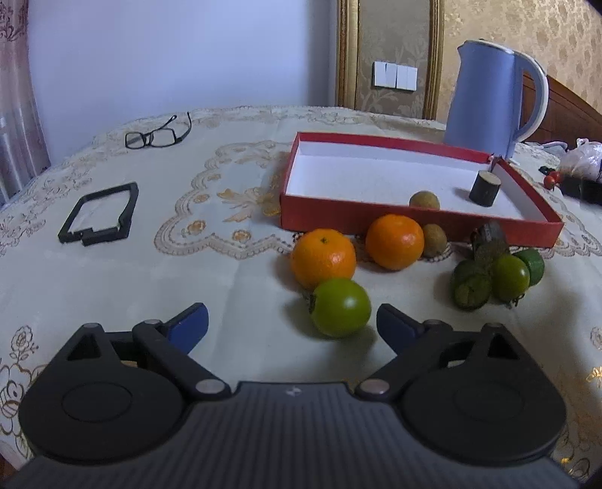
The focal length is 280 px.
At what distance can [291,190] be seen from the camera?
29.1 cm

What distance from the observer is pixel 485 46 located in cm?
31.0

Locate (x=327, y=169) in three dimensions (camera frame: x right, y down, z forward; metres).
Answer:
(0.043, -0.085, 0.338)

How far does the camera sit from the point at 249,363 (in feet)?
0.462

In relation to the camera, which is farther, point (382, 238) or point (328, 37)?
point (328, 37)

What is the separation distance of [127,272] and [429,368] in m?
0.213

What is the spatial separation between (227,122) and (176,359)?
21.85 inches

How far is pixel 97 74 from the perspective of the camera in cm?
72.1

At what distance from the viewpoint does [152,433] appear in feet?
0.134

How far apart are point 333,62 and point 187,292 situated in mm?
902

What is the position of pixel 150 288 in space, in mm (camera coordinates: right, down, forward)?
(-103, 37, 183)

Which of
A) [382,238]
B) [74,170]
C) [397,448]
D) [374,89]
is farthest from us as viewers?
[374,89]

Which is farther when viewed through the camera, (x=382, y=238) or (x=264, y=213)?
(x=264, y=213)

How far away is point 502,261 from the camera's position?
0.166 meters

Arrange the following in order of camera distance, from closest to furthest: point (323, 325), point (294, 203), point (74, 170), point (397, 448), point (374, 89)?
point (397, 448) → point (323, 325) → point (294, 203) → point (74, 170) → point (374, 89)

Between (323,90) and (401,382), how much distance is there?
3.368 ft

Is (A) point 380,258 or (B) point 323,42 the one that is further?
(B) point 323,42

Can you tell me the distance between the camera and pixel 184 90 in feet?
2.755

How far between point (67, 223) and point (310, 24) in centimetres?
93.9

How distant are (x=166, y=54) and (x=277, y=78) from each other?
1.352 feet

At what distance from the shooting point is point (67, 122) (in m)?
0.791

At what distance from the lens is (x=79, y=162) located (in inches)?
16.45

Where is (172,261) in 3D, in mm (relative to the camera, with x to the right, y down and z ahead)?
(-94, 19, 206)
